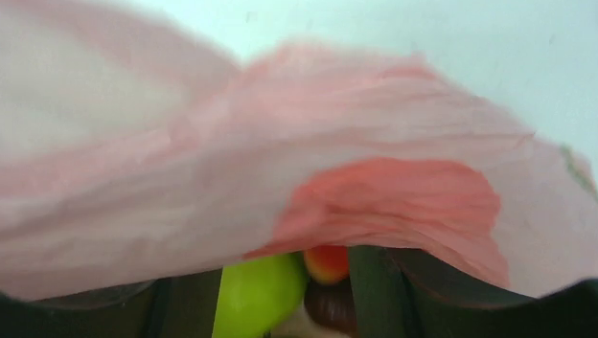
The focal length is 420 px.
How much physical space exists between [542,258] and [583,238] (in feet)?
0.096

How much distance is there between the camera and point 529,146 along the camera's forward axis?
0.289 metres

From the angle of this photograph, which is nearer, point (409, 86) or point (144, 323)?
point (144, 323)

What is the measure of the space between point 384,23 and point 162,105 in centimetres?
18.1

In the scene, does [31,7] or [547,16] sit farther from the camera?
[31,7]

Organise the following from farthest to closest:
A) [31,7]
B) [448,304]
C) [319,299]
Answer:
1. [31,7]
2. [319,299]
3. [448,304]

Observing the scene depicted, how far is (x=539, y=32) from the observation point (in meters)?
0.299

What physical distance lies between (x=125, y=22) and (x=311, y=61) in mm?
163

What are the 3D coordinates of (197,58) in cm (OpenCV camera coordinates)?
(-8.1, -8.8, 33.0)

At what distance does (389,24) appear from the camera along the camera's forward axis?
315 mm

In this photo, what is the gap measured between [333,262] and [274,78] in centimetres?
14.9

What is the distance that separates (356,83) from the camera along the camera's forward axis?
1.002 feet

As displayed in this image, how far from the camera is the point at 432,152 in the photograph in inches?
11.52

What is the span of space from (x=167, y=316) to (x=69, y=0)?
368 millimetres

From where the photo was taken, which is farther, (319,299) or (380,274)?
(319,299)

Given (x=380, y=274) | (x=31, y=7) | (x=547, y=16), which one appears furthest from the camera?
(x=31, y=7)

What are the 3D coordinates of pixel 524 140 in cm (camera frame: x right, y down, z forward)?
(15.7, -2.0, 29.0)

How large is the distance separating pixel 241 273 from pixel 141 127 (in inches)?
5.64

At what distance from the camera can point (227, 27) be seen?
0.332 meters

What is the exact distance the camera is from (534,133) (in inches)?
11.42

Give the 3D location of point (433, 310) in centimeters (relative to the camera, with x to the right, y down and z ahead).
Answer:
(2.1, 2.2, 6.5)

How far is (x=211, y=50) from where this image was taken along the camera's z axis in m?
0.331

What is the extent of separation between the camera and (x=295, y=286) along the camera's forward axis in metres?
0.250
